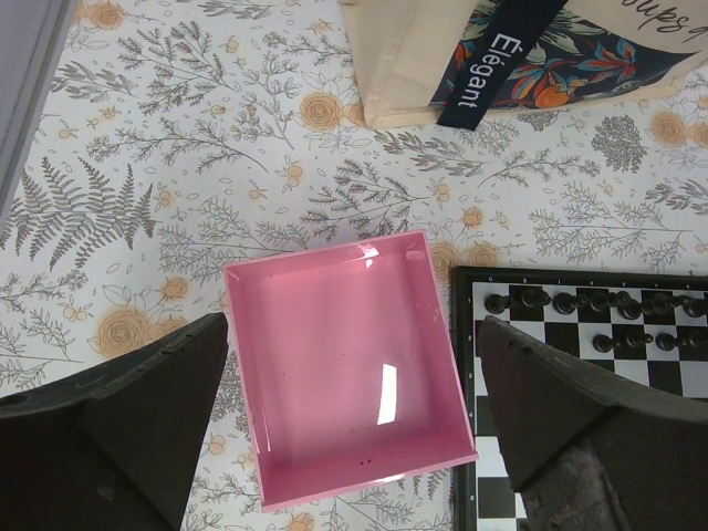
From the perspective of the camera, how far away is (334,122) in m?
0.41

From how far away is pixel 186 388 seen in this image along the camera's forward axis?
11.8cm

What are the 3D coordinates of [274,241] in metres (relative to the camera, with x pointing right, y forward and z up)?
(-0.071, 0.382, 0.025)

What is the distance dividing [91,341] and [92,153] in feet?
0.55

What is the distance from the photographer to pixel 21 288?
0.35 m

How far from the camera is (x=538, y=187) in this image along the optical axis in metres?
0.42

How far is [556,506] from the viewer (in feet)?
0.28

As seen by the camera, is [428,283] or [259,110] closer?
[428,283]

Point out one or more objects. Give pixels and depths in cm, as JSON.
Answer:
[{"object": "pink tray", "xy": [343, 364], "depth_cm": 36.5}]

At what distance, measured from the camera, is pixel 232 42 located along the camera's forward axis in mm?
412

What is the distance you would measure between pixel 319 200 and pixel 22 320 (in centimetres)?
26.5

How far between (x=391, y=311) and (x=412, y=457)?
12.0 cm

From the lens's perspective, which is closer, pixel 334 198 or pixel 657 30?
pixel 657 30

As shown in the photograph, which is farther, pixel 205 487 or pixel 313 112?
pixel 313 112

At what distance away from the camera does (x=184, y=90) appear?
39.9 cm

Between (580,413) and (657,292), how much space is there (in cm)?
39.3

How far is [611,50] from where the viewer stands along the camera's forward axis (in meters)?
0.30

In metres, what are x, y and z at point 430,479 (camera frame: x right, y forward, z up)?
(0.063, 0.360, -0.176)
